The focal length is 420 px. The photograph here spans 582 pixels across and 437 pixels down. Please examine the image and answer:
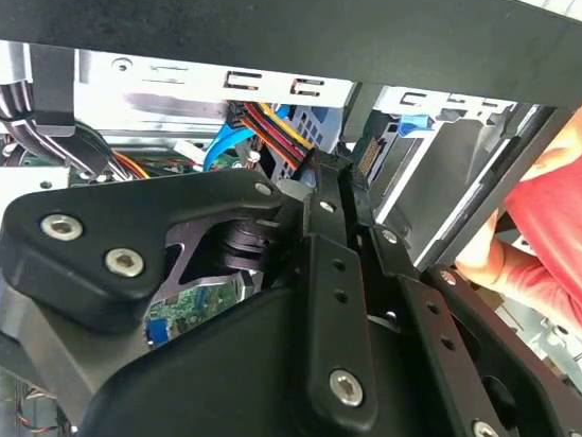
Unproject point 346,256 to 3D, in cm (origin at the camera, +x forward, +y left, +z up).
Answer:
(9.9, -1.3, -0.9)

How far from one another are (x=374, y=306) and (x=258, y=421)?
59 millimetres

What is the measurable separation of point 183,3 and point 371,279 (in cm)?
8.5

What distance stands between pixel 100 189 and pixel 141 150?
0.826 feet

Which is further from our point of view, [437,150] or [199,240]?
[437,150]

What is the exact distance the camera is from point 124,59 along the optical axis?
104mm

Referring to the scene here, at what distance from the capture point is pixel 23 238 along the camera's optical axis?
0.068 m

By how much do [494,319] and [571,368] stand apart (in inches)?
104.00

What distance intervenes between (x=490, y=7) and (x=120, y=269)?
0.451ft

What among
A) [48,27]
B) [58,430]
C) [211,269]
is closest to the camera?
[48,27]

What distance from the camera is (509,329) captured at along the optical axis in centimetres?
11.1

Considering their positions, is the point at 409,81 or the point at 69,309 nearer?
the point at 69,309

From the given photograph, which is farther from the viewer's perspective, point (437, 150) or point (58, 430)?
point (58, 430)

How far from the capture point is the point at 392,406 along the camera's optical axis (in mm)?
76

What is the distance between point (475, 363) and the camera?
10.8 cm

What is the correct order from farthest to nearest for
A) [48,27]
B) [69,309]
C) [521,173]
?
[521,173]
[48,27]
[69,309]

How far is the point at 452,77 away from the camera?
15.0 centimetres

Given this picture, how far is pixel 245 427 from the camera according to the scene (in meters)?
0.062

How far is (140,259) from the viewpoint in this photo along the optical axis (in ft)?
0.249

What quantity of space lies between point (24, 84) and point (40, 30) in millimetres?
45

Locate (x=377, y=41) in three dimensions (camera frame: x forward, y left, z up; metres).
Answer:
(0.126, -0.027, 0.054)

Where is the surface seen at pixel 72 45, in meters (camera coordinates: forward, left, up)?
(0.094, 0.049, 0.039)

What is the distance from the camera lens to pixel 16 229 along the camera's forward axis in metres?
0.068
